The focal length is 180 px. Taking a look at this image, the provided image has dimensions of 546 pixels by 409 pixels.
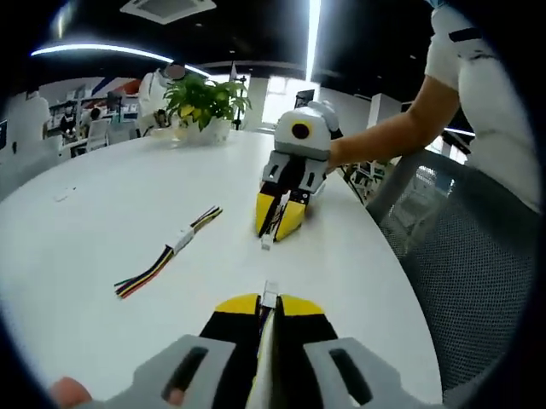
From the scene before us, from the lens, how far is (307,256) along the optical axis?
6.94 inches

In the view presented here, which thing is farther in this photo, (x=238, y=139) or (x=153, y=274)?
(x=238, y=139)

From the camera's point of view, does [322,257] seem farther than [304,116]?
No

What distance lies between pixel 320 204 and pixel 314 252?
0.449 feet

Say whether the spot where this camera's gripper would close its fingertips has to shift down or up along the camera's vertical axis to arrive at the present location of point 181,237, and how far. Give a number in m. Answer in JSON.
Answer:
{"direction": "up", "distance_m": 0.026}

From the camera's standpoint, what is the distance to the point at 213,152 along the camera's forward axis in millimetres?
558

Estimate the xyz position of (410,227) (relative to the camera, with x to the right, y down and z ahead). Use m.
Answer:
(0.228, 0.027, 0.230)

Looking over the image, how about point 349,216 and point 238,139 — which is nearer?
point 349,216

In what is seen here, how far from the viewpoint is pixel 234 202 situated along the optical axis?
0.259 m

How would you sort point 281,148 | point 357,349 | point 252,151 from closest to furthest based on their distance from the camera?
point 357,349
point 281,148
point 252,151

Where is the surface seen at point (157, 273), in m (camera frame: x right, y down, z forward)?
(-0.095, 0.052, 0.122)

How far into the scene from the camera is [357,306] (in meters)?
0.124

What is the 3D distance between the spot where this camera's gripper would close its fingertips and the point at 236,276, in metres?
0.031

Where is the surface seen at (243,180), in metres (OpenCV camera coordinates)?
(-0.055, -0.062, 0.350)

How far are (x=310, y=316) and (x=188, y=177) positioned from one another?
329 mm

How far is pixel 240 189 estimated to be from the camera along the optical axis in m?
0.306

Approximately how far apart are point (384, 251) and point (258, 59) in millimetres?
5528

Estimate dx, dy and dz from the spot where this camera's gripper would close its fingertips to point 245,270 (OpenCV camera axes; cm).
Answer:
(-2.0, 0.0, 2.4)

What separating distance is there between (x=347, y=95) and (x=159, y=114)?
5.236 metres

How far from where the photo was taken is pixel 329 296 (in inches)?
5.24

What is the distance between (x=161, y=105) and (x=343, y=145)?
5.083 feet

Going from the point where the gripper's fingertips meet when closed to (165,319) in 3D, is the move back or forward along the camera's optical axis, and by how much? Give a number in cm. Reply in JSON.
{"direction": "back", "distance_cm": 3.4}

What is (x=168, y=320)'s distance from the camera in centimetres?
9.0

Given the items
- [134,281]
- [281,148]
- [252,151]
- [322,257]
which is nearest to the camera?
[134,281]

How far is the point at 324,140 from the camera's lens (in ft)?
0.692

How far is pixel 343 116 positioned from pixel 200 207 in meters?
5.590

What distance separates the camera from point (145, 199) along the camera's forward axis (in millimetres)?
222
